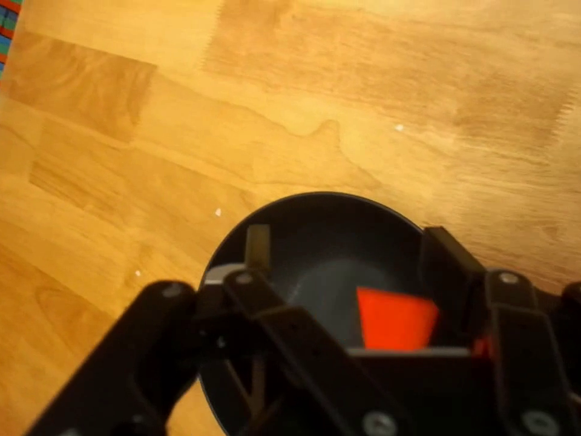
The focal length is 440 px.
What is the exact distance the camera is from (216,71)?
1.271ft

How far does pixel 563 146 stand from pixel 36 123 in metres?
0.51

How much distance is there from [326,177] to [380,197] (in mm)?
44

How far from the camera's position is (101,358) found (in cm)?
8.8

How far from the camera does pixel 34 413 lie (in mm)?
444

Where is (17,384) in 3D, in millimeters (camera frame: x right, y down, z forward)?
(-292, 179, 462)

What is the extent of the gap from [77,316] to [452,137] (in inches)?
14.78

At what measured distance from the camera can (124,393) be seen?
8.0 centimetres

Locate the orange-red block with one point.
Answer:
(395, 320)

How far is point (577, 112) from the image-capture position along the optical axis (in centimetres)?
26.7

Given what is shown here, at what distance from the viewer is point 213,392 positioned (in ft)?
0.94

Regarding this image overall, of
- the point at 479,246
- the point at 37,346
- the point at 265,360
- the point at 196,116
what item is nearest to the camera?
the point at 265,360

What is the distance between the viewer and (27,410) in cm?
45.1

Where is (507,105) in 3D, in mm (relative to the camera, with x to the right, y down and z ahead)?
(135, -70, 285)

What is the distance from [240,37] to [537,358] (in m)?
0.36

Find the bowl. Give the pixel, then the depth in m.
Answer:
(325, 212), 0.287 m

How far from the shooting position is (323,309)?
1.034ft

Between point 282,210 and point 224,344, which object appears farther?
point 282,210

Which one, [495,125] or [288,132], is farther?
[288,132]
